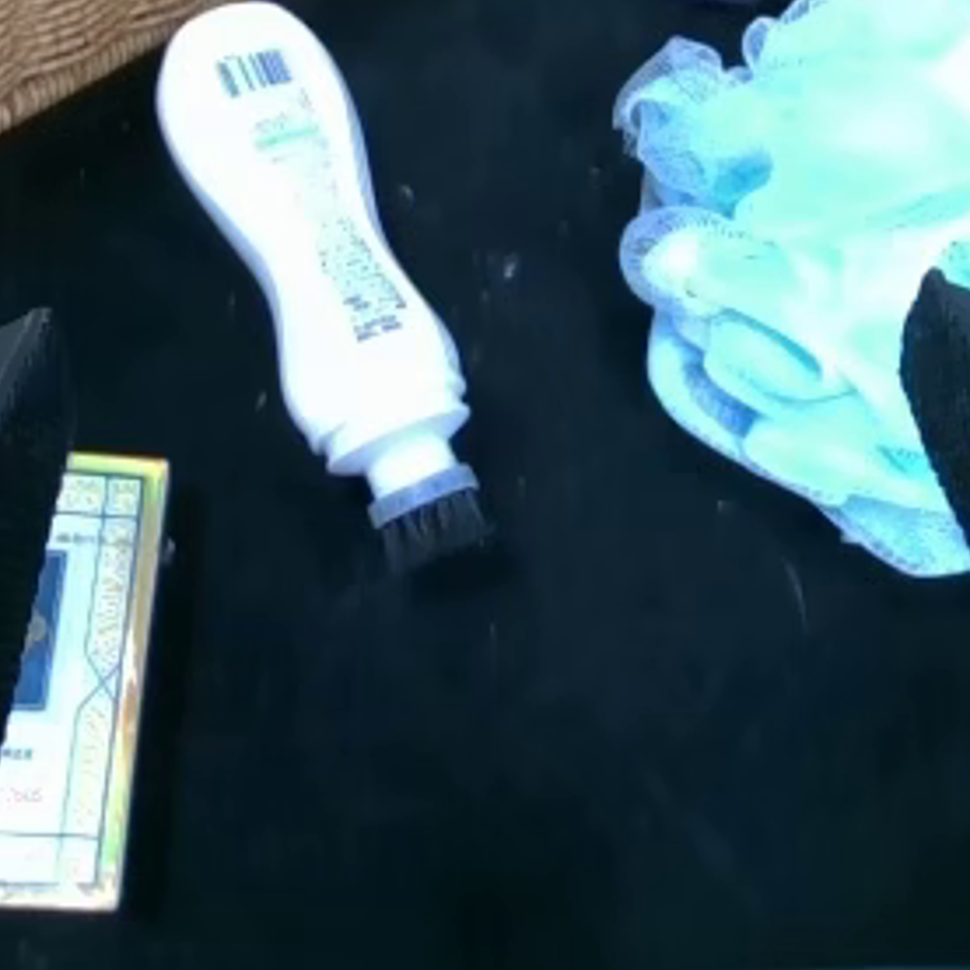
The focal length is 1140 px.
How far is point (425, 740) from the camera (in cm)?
26.7
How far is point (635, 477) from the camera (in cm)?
29.8
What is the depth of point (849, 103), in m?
0.24
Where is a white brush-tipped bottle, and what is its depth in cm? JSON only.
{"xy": [257, 106], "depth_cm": 27.9}
